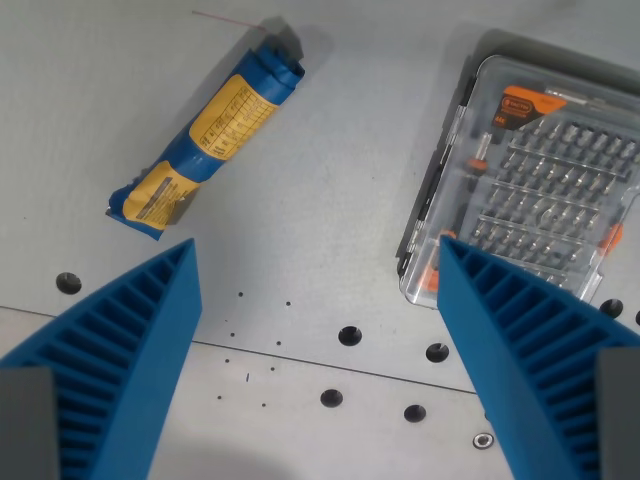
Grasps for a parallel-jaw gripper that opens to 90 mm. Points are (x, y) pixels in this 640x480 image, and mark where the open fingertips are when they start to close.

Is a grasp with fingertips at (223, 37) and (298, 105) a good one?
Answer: No

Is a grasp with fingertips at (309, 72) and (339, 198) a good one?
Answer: No

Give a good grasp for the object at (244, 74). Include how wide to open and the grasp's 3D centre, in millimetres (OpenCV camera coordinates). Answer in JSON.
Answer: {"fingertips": [[171, 111], [240, 168]], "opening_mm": 56, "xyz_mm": [-75, -68, 391]}

